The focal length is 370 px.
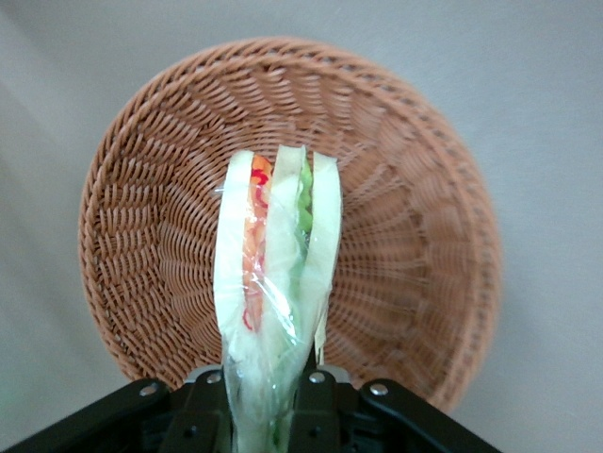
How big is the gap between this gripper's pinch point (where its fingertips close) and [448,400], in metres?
0.126

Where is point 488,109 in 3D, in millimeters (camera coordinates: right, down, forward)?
(121, -80, 238)

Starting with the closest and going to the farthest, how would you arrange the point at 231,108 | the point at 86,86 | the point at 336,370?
the point at 336,370
the point at 231,108
the point at 86,86

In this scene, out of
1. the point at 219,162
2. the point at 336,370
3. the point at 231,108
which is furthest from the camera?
the point at 219,162

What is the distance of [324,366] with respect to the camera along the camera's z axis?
139 mm

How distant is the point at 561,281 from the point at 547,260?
1.6 cm

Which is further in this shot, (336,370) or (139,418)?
(336,370)

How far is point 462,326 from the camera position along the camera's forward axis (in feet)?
0.720

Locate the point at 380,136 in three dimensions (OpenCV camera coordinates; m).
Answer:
(0.050, -0.062, 0.239)

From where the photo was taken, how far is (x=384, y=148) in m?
0.244

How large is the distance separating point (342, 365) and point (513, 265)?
14.3 cm

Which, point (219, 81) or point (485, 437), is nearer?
point (219, 81)

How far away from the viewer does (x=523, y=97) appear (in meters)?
0.232

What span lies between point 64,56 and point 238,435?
352 mm

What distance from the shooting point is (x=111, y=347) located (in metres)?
0.281

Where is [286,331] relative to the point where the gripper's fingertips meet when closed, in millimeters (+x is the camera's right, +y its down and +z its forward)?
(6, -17, -32)

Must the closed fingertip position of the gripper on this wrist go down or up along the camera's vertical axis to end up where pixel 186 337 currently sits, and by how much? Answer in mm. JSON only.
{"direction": "down", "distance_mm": 38}

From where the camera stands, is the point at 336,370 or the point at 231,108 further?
the point at 231,108

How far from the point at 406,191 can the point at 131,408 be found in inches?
8.11

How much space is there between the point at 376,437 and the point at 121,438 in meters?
0.070

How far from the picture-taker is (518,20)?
0.741ft

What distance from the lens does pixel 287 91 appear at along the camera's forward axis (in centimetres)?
24.3

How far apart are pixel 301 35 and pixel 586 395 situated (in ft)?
1.056

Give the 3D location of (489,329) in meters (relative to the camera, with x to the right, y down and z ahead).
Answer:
(0.106, 0.056, 0.209)

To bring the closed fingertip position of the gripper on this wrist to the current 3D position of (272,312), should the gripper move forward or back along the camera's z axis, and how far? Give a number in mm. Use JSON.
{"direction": "back", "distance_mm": 31}

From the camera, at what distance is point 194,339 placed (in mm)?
313

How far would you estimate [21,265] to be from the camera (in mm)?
377
